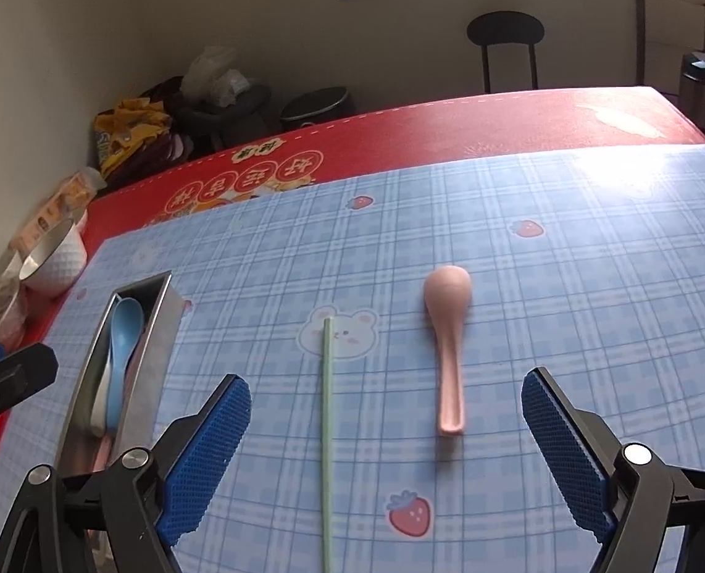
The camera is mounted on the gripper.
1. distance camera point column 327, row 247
0.374 m.
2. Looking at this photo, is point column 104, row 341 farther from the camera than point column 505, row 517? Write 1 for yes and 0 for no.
1
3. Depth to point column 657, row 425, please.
0.166 m.
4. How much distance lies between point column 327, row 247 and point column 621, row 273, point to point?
0.270 m.
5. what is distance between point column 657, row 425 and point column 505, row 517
0.110 m.
